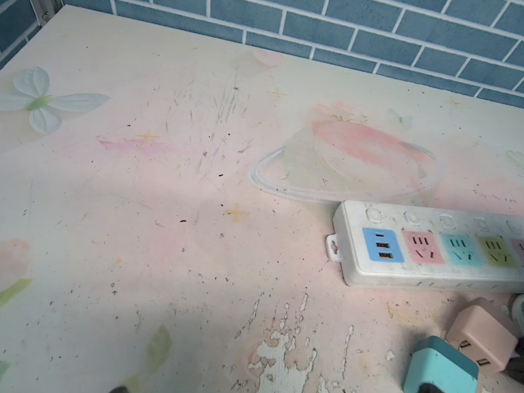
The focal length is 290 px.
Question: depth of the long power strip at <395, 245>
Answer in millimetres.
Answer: 274 mm

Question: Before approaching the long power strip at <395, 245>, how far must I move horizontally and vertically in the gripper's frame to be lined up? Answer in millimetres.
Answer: Right 117 mm, then down 52 mm

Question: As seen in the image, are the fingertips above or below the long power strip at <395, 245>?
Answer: Below

